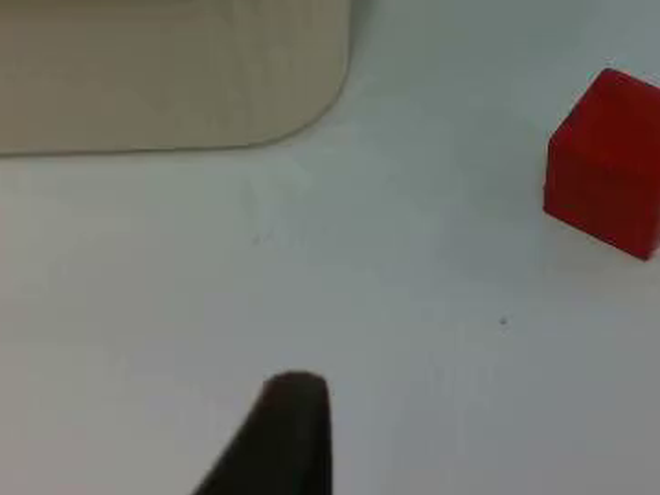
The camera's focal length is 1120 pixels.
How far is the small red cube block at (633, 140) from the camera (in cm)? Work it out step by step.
Actual span ≈ 6.7 cm
Edges: (589, 234), (659, 87)
Span in pixels = √((659 − 589)² + (234 − 87)²) = 163 px
Distance = focal length × actual span ÷ span in pixels = 1120 × 6.7 ÷ 163 = 46.0 cm
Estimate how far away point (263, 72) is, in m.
0.473
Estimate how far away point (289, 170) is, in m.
0.506
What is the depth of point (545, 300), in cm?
45.2
